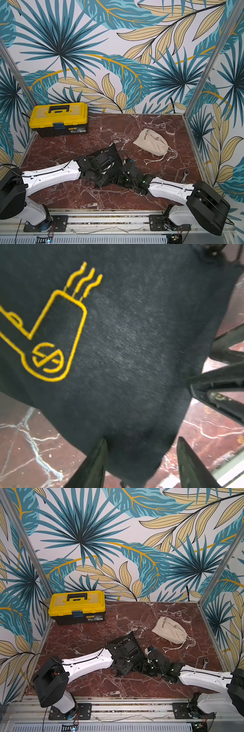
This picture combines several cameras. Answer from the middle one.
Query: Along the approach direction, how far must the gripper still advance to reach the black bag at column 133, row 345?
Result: 2.7 centimeters
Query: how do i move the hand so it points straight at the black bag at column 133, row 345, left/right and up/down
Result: left 0.6 centimeters and up 5.7 centimeters
